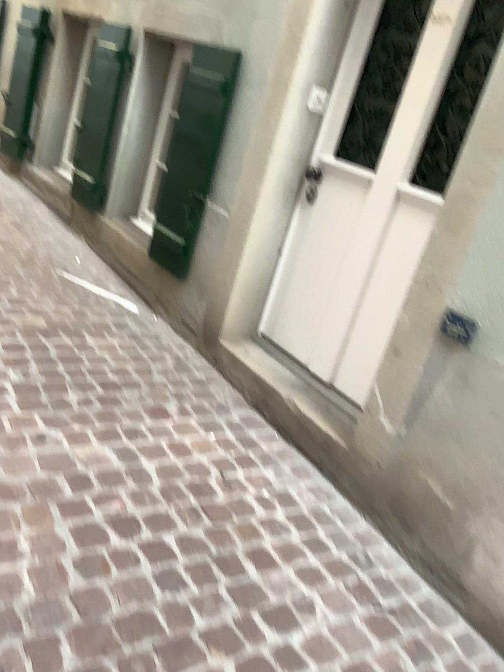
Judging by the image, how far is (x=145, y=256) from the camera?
369 cm

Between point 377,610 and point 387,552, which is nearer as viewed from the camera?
point 377,610

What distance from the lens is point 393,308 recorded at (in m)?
2.54

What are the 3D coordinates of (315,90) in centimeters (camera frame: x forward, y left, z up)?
(284, -26, 100)

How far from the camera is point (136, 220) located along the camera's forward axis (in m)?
3.99

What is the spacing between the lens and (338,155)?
112 inches

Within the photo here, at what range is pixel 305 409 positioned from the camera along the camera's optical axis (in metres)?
2.67

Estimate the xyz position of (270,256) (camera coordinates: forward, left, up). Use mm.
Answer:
(3050, -78, 349)

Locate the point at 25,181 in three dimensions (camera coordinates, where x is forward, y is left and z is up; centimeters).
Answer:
(459, 149, 102)

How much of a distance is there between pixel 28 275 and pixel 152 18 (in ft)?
4.99

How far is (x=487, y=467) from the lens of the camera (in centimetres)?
198

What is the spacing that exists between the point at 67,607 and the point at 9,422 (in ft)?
2.56

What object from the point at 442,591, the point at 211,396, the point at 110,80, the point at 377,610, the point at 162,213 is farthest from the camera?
the point at 110,80

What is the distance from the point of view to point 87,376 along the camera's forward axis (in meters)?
2.65

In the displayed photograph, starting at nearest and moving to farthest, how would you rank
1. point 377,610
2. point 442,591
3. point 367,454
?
point 377,610 → point 442,591 → point 367,454

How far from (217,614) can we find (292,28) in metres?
2.16

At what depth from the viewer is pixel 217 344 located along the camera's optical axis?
10.1 feet

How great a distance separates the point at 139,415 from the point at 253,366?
58 cm

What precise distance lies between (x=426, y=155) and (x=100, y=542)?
172 centimetres

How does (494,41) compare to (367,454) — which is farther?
(367,454)

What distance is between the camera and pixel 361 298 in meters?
2.70

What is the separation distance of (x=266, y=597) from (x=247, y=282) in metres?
1.51

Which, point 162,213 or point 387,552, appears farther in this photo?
point 162,213
